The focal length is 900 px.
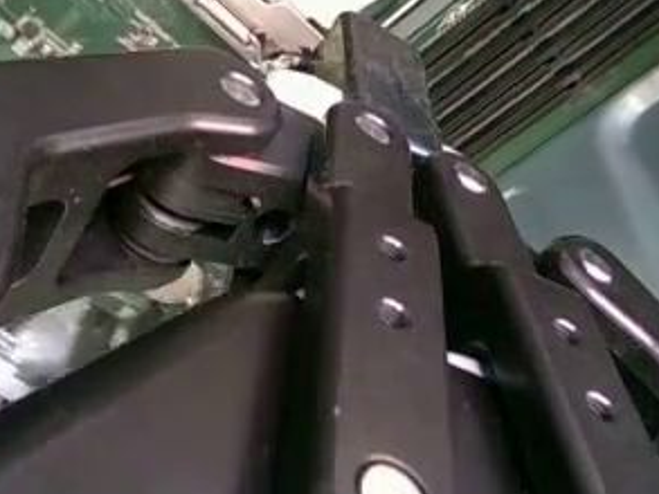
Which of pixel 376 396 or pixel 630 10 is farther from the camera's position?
pixel 630 10

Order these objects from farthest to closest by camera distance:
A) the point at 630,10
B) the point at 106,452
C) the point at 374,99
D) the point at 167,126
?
1. the point at 630,10
2. the point at 374,99
3. the point at 167,126
4. the point at 106,452

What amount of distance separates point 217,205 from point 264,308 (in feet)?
0.086

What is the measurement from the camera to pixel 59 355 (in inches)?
12.89

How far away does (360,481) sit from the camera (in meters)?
0.066

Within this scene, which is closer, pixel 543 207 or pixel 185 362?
pixel 185 362

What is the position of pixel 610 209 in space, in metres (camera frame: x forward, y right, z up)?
(0.226, 0.070, 0.010)

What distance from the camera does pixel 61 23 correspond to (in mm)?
231

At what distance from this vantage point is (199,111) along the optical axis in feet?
0.339

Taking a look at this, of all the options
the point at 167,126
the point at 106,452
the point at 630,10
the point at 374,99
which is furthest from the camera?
the point at 630,10

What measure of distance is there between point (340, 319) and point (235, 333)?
1.0cm

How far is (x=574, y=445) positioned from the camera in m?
0.079

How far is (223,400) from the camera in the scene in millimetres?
76

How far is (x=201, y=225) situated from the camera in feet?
0.365

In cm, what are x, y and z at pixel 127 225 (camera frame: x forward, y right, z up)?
(10.8, -2.5, 0.3)

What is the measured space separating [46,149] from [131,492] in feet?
0.120

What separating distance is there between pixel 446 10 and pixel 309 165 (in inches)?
5.13

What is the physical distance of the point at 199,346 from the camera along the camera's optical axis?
7.9cm

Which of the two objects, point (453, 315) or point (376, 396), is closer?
point (376, 396)

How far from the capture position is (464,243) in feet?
0.355

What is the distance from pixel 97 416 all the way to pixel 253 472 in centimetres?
1.3

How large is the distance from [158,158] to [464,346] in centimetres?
4.1

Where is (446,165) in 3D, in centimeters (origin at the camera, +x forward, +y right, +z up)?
(12.4, 1.6, 1.1)
